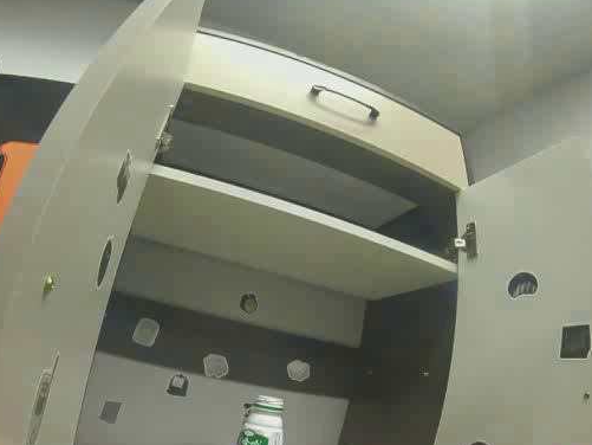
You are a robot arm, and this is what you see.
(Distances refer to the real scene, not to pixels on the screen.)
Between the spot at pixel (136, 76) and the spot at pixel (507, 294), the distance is 487 mm.
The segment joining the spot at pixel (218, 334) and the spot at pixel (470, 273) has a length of 433 mm.
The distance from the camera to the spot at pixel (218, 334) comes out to 615 mm.
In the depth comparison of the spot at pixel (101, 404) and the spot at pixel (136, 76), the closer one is the spot at pixel (136, 76).
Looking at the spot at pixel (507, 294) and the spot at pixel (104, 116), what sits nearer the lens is the spot at pixel (104, 116).
